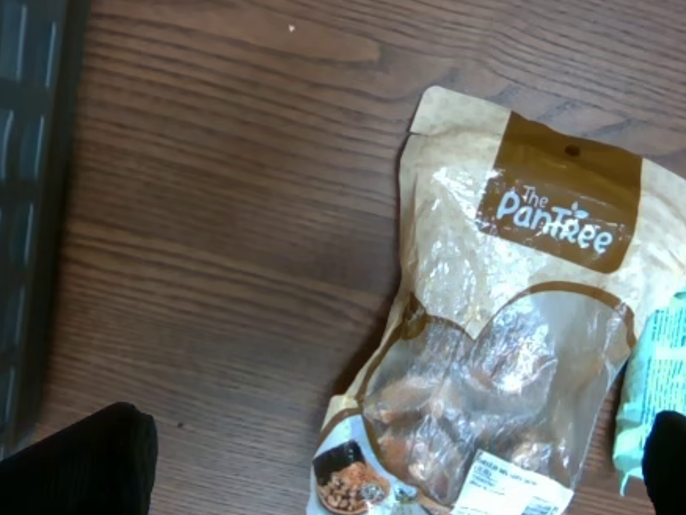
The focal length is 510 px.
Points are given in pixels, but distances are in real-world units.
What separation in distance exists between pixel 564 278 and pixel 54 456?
20.7 centimetres

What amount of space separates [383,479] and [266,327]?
98 mm

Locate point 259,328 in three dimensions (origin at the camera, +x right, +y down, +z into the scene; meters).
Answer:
(-0.043, 0.037, 0.274)

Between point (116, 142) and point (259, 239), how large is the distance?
8.4 cm

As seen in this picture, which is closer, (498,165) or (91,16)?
(498,165)

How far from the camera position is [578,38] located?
0.793ft

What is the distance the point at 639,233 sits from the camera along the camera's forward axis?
217 millimetres

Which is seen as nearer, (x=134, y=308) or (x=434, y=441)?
(x=434, y=441)

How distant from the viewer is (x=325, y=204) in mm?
261

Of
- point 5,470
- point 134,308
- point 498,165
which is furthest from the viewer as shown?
point 134,308

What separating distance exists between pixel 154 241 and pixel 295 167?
0.081m

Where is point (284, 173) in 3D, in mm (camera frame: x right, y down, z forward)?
(-28, -42, 260)

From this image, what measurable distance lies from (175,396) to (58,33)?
17.9 cm

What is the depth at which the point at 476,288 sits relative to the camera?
0.233 m

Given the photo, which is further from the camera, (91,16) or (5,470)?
(91,16)

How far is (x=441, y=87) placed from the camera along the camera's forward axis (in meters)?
0.249

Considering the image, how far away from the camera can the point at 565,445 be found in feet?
0.774

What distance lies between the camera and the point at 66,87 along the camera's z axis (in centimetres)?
23.8

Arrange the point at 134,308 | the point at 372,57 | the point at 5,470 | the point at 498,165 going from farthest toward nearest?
the point at 134,308, the point at 372,57, the point at 498,165, the point at 5,470

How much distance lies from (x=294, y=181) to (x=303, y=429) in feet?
0.439

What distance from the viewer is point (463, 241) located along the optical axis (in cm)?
23.2

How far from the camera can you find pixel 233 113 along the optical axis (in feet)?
0.842

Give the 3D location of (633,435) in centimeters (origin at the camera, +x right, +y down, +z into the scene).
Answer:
(15.5, 9.5, 25.7)
